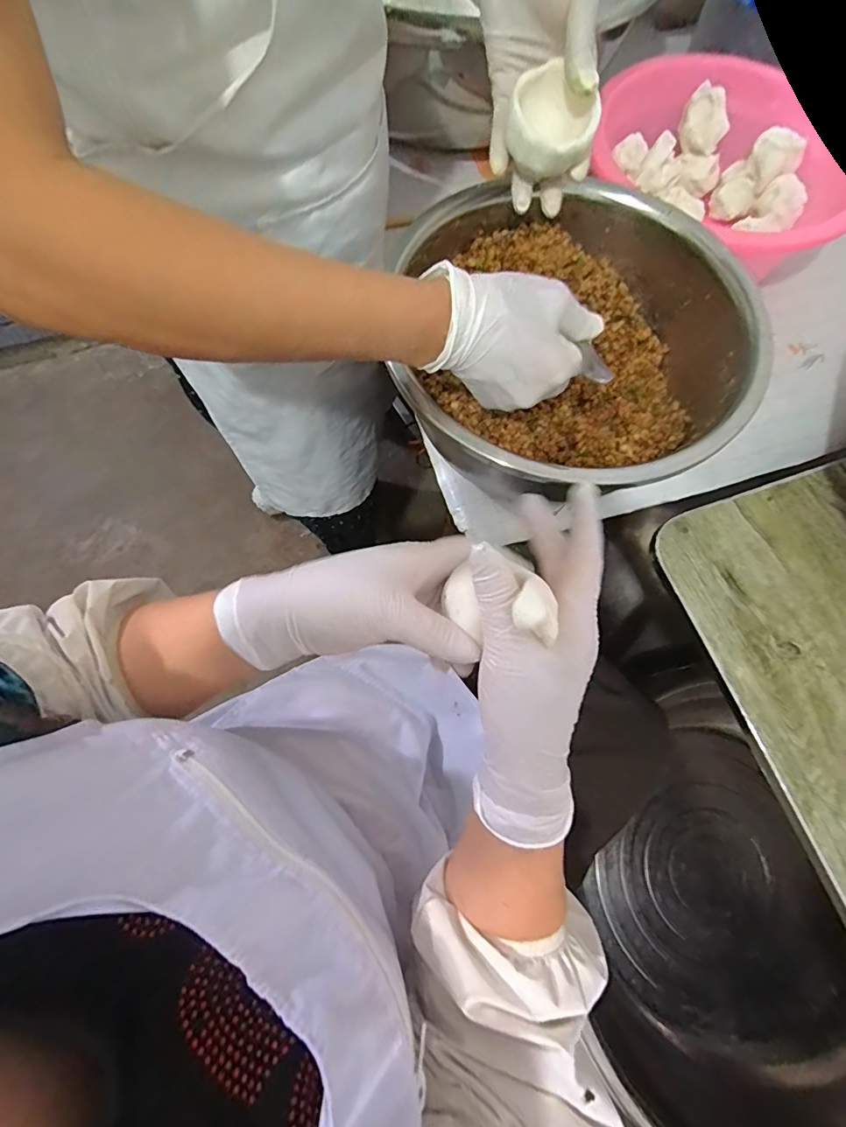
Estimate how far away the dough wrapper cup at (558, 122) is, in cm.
35.8
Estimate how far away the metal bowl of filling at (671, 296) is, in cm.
40.7
